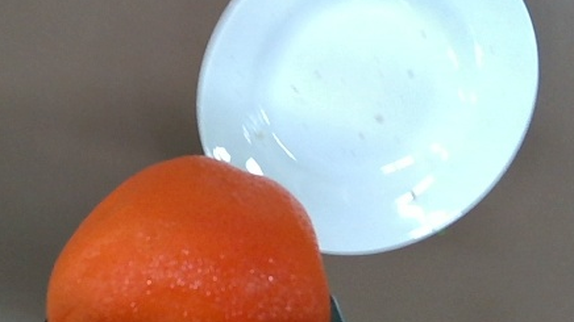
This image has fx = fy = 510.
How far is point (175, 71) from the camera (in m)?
0.342
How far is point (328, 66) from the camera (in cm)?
34.2
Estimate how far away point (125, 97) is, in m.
0.346
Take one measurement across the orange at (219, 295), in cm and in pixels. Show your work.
Physical size ≈ 6.9 cm
Edges: (48, 295), (328, 295)
Apparent size = 328 − 48 = 280 px
